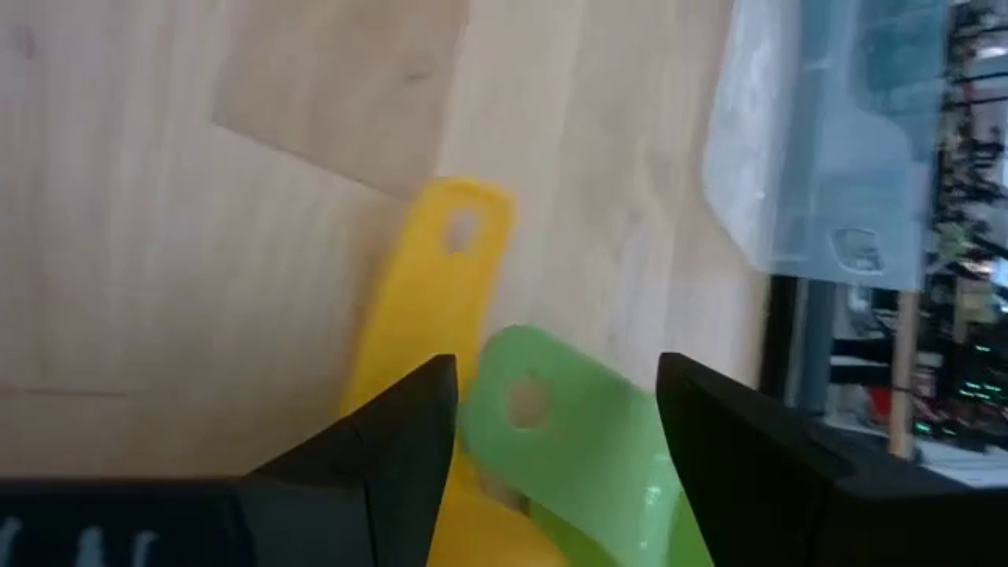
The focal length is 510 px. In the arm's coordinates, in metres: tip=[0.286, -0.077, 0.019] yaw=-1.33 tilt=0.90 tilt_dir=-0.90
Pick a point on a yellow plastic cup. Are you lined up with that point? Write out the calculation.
Yellow plastic cup: pixel (422, 307)
Spot straight below the gripper: (459, 358)
Error right in the image ≈ -0.013 m
Error up in the image ≈ 0.014 m
Image right, in the arm's axes = (cos(yaw), sin(yaw)) = (cos(-1.33), sin(-1.33)) = (0.238, -0.971)
Image up, in the arm's axes = (-sin(yaw), cos(yaw)) = (0.971, 0.238)
Move = error right · image right + error up · image up = -0.013 · (0.238, -0.971) + 0.014 · (0.971, 0.238) = (0.011, 0.016) m
Goal = tip + move = (0.286, -0.077) + (0.011, 0.016) = (0.297, -0.061) m
Length of the move = √(0.011² + 0.016²) = 0.019 m
Lined up (within 0.02 m)? 0.019 < 0.02, so yes
